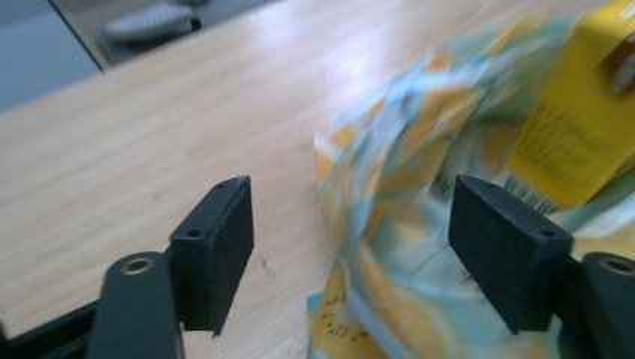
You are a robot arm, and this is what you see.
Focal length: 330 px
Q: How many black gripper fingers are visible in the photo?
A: Two
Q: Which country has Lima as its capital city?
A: Peru
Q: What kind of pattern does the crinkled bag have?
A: It has yellow-orange patches on a pale blue-green background.
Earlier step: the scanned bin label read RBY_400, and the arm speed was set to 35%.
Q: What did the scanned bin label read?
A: RBY_400
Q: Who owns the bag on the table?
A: Can't tell from the photo
Q: Pixel 87,118 further away than the box near 577,142? Write 1 for yes and 0 for no.
A: 1
